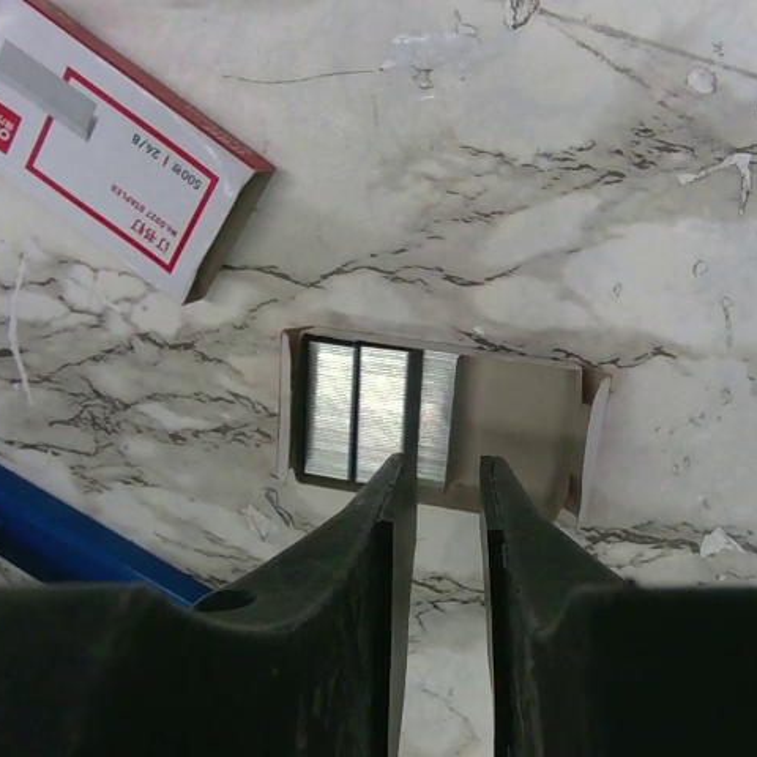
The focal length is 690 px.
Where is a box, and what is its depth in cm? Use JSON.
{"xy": [79, 126], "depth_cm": 15.6}
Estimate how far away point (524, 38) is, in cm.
14.6
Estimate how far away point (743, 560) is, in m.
0.173
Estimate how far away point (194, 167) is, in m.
0.154
